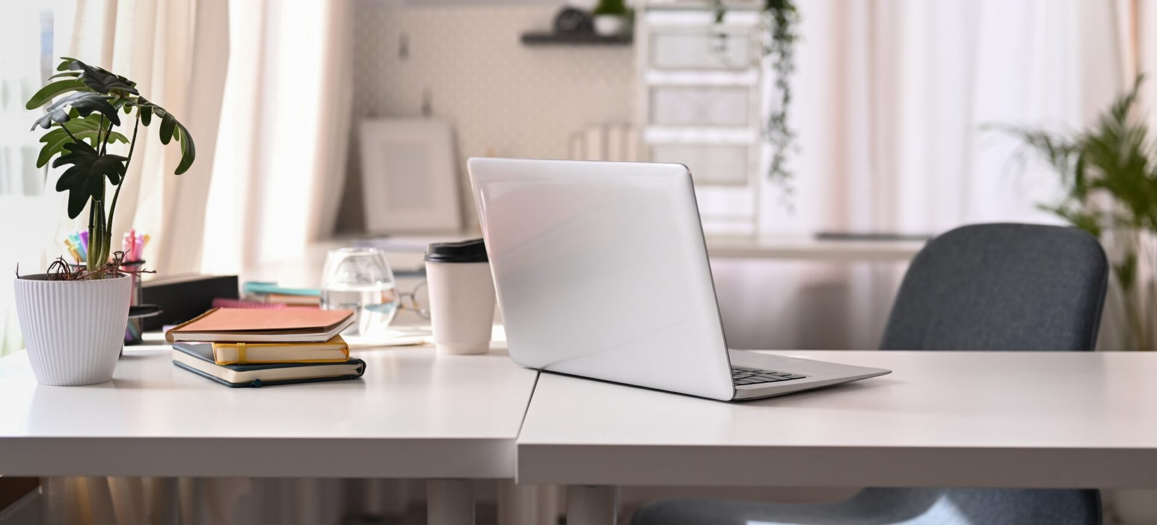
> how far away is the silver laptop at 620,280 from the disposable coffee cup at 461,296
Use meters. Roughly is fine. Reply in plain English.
About 0.3 meters, straight-line.
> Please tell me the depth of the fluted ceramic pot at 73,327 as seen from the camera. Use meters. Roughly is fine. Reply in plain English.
Around 1.5 meters.
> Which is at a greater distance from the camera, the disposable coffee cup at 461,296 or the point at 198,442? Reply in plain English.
The disposable coffee cup at 461,296 is farther.
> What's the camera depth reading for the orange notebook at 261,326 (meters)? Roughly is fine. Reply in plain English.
Looks like 1.6 meters.
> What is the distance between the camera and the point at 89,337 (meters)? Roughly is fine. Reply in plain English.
1.5 meters.
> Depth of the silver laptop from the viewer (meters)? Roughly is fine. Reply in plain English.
I'd estimate 1.5 meters.
